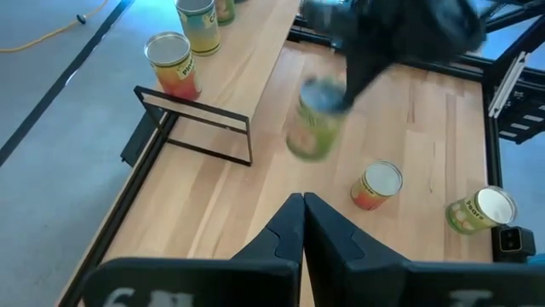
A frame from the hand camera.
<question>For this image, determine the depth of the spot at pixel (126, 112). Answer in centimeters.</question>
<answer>Approximately 165.3 cm.</answer>
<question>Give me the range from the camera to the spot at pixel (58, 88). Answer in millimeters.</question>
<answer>Approximately 1702 mm.</answer>
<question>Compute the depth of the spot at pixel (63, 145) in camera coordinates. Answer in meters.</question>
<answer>Approximately 1.531 m.</answer>
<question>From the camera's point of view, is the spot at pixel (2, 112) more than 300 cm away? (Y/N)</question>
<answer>N.</answer>
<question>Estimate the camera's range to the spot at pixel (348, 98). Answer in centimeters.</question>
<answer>Approximately 33.1 cm.</answer>
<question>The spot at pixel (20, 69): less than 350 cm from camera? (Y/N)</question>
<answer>Y.</answer>
